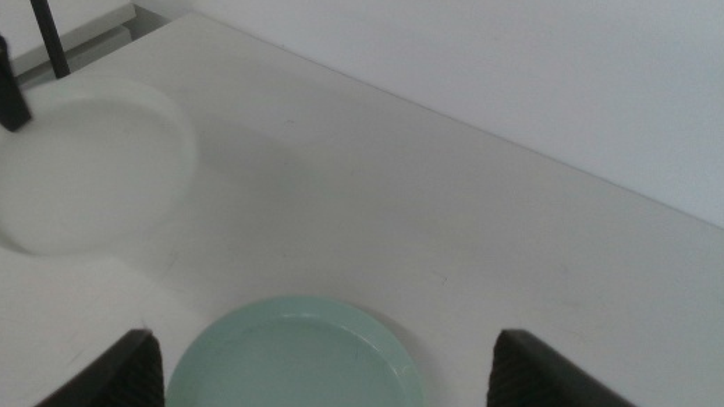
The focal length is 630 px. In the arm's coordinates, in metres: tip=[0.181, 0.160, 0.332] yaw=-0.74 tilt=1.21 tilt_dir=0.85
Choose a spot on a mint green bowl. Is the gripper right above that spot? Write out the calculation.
Mint green bowl: at (293, 378)
Spot straight below the gripper: below the picture
Gap right in the picture ≈ -0.024 m
Gap up in the picture ≈ 0.210 m
Picture right, in the arm's axes = (cos(yaw), sin(yaw)) = (cos(-0.74), sin(-0.74)) = (0.738, -0.674)
Picture up, in the arm's axes = (-sin(yaw), cos(yaw)) = (0.674, 0.738)
Move = gap right × picture right + gap up × picture up = -0.024 × (0.738, -0.674) + 0.210 × (0.674, 0.738) = (0.124, 0.171) m
Goal = tip + move = (0.181, 0.160) + (0.124, 0.171) = (0.305, 0.331) m
Distance to move = √(0.124² + 0.171²) = 0.211 m
Lined up (within 0.02 m)? 0.211 ≥ 0.02, so no
